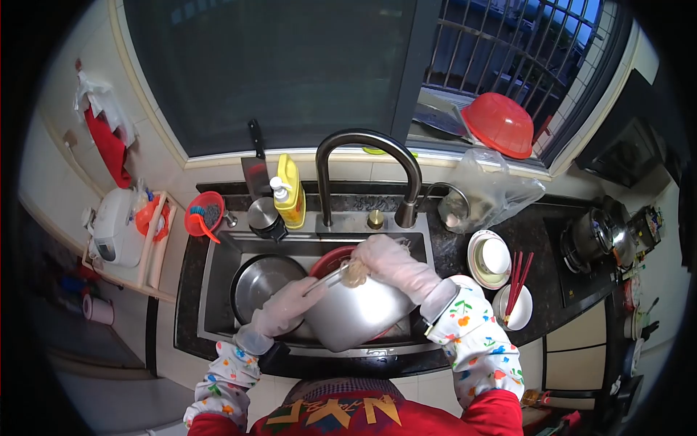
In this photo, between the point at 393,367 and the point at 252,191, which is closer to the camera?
the point at 393,367

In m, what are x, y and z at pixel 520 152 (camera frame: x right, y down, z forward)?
(0.649, -0.256, 0.688)

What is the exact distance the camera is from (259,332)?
0.342m

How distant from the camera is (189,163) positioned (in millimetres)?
604

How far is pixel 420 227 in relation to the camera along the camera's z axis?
70.5 cm

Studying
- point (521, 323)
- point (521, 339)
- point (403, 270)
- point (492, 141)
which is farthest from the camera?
point (492, 141)

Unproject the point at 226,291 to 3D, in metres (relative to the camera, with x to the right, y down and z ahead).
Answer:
(-0.483, 0.273, 0.683)

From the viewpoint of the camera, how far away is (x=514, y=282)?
0.531 m

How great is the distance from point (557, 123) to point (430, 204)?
27.78 inches

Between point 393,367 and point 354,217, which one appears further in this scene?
point 354,217

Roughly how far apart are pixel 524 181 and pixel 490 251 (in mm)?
225

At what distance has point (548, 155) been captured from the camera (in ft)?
2.205

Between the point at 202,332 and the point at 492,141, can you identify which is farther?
the point at 492,141

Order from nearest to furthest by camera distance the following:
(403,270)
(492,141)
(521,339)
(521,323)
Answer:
(403,270)
(521,323)
(521,339)
(492,141)

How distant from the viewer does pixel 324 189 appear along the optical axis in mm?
530

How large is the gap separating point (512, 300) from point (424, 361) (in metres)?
0.323

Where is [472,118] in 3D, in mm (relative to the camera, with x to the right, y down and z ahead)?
(456, -390, 734)

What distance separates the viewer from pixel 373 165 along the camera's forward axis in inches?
26.11

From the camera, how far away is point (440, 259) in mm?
658

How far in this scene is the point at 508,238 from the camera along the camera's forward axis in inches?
27.06

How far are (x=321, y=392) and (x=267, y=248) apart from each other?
2.050ft

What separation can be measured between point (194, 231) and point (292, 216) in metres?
0.399

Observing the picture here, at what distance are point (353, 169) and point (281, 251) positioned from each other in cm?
44.3
